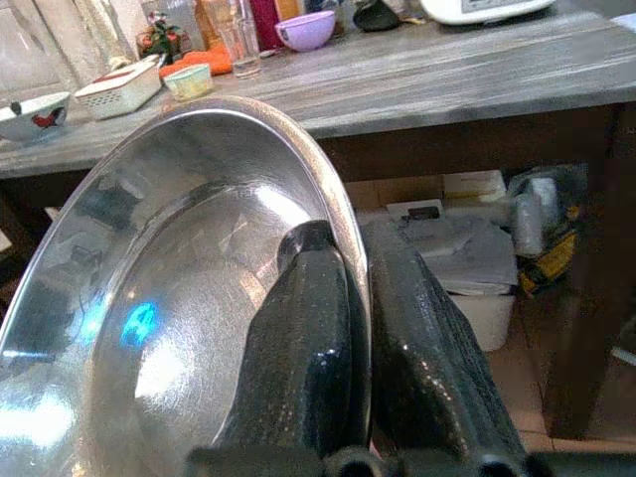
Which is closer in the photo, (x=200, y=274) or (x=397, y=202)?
(x=200, y=274)

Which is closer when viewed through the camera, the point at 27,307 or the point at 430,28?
the point at 27,307

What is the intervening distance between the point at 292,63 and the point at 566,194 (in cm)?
71.5

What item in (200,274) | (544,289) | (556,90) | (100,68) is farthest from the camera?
(100,68)

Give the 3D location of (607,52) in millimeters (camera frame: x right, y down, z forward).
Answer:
(316, -197, 438)

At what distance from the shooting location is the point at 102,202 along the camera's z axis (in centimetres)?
16.9

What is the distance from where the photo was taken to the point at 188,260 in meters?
0.16

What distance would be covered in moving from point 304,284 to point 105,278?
0.14 m

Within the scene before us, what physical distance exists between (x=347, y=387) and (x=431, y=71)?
0.54 metres

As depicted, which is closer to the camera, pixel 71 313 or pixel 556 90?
pixel 71 313

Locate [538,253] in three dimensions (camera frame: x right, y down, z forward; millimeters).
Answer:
(497, 46, 903)

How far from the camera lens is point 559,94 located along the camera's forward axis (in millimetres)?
378

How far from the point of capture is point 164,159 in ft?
0.51

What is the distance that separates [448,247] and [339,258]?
36.05 inches

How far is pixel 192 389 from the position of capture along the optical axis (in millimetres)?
139

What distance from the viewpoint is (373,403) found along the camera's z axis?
0.07 m

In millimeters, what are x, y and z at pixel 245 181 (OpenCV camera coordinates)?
(-26, -19, 146)

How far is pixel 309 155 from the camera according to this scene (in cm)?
9.6

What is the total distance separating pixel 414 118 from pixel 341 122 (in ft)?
0.26

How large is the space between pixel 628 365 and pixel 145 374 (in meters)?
1.05

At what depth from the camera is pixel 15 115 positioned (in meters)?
0.73

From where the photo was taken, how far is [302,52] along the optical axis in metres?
0.89

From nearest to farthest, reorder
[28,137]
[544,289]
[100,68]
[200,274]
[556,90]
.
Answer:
[200,274] < [556,90] < [28,137] < [544,289] < [100,68]
